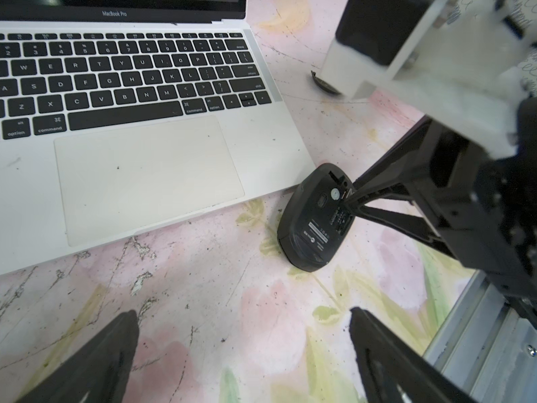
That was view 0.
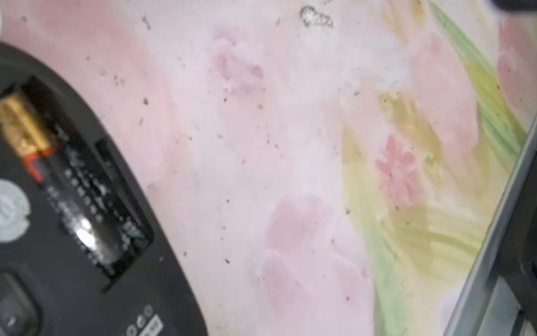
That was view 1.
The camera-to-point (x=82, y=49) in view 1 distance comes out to 4.7 inches.
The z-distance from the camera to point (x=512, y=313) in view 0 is 11.3 inches.
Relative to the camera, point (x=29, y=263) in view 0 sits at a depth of 5.2 inches.
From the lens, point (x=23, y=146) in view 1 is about 3.1 inches away.
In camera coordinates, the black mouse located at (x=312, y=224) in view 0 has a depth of 7.7 inches.
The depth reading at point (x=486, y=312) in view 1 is 9.0 inches.
